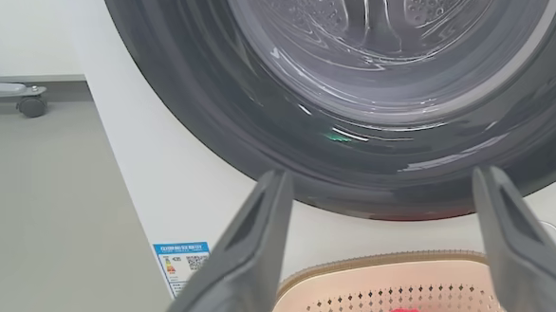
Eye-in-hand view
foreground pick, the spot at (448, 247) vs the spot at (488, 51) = the spot at (488, 51)
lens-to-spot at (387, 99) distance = 449mm
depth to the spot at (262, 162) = 451mm
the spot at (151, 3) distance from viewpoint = 378mm
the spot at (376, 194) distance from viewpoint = 434mm
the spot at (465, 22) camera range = 405mm
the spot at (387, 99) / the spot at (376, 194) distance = 95mm
